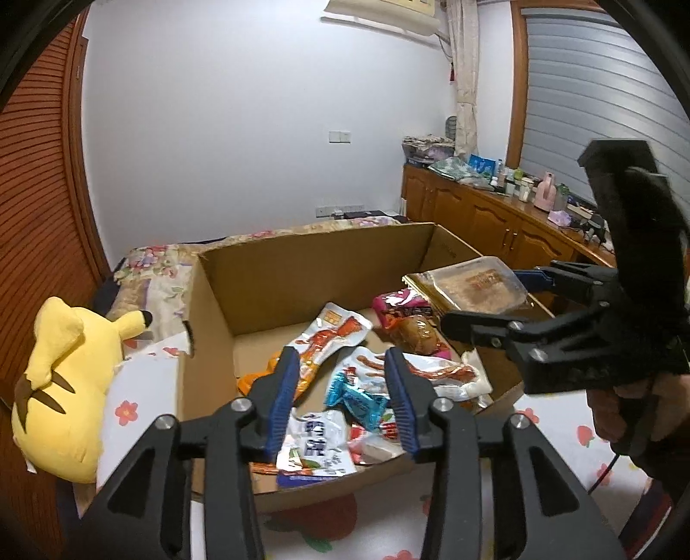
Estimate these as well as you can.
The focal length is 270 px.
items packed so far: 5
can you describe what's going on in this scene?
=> an open cardboard box holding a bunch of packaged items sits on a table in a bedroom-like room, with black gripper jaws in front of it. another black gripper, held by a hand on the right, is holding a clear package over the box. there's a plush toy on the left and a cluttered wooden cabinet by the window at the back.
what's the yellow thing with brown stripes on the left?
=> a pikachu plush toy
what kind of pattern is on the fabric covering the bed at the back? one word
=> floral
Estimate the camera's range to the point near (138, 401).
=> around 0.22 meters
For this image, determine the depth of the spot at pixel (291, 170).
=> around 1.77 meters
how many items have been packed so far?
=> 5 items
